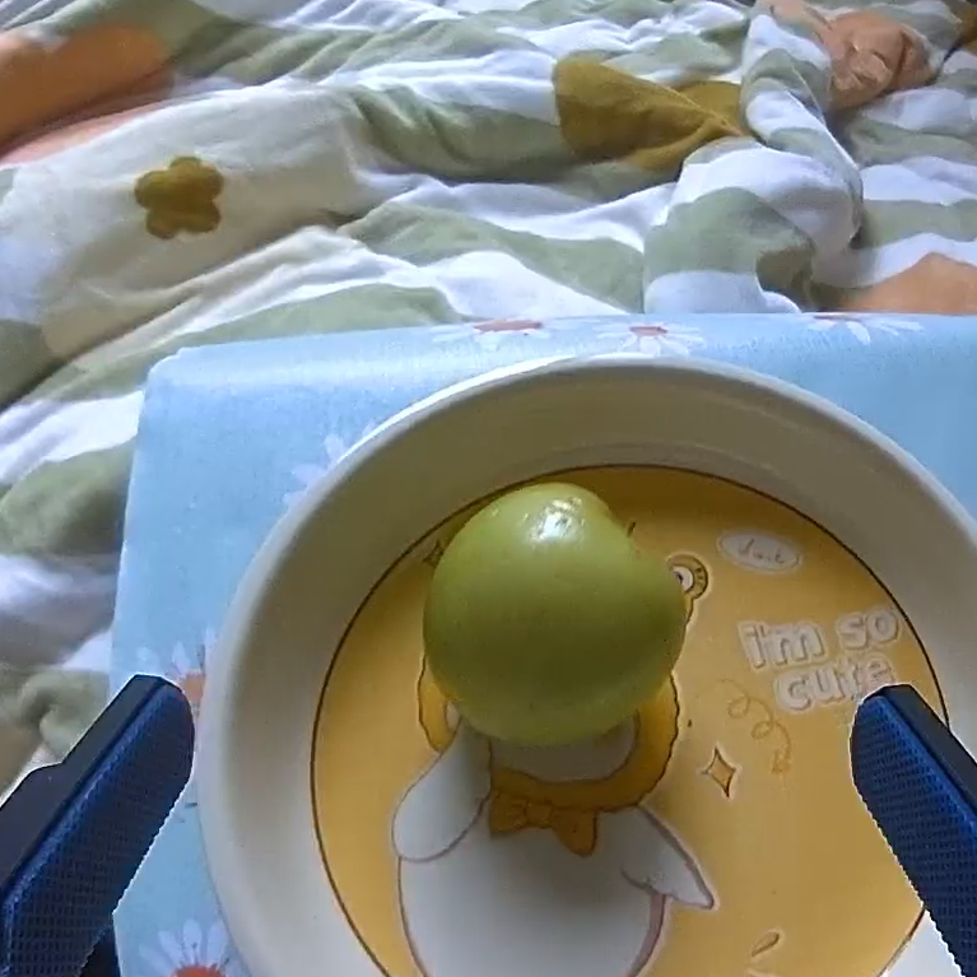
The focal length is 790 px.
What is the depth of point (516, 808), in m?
0.168
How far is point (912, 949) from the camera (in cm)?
14.5
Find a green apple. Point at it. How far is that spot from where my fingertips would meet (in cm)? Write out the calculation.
Where the fingertips would meet: at (524, 666), depth ≈ 13.1 cm
Green apple: at (556, 627), depth ≈ 14.7 cm
Ahead = object depth - fingertip depth = 14.7 - 13.1 = 1.6 cm
Right of the fingertips ≈ 0.6 cm
Down from the fingertips ≈ -0.3 cm
Total distance = √(ahead² + right² + down²) = √(1.6² + 0.6² + (-0.3)²) = 1.7 cm
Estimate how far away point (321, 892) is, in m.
0.148
